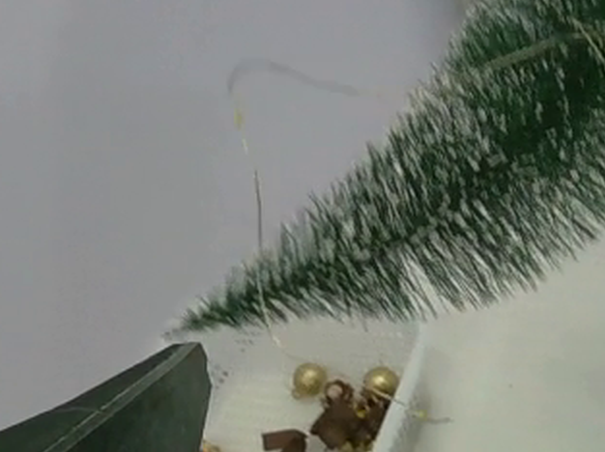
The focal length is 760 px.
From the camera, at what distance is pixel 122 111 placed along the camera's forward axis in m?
0.842

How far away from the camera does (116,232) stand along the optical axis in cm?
85.8

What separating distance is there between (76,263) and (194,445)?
0.721 meters

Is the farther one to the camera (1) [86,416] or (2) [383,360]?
(2) [383,360]

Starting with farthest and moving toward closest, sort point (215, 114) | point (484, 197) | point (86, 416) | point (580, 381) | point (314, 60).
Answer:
point (314, 60)
point (215, 114)
point (580, 381)
point (484, 197)
point (86, 416)

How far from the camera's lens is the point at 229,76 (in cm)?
91.8

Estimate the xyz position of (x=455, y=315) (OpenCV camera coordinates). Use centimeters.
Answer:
(17.4, 10.3, 84.6)

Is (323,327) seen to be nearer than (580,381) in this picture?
No

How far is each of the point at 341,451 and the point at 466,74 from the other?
55.8 centimetres

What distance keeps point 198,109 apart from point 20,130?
0.649ft

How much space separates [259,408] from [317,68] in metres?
0.437

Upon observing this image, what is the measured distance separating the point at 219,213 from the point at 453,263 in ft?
2.332

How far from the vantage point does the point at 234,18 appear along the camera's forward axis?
2.982ft

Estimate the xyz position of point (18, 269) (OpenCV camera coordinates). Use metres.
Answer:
(-0.280, 0.045, 0.798)

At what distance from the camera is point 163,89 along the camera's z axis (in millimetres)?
868

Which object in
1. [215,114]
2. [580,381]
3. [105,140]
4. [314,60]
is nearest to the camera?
[580,381]

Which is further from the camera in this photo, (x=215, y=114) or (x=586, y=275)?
(x=215, y=114)

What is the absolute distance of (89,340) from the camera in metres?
0.857

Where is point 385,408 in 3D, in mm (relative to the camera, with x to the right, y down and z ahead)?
(85, 186, 758)

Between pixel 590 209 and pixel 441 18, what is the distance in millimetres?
946

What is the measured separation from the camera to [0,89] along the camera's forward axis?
76.2 cm

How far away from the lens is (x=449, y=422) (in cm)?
75.0

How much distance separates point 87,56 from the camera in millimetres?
809
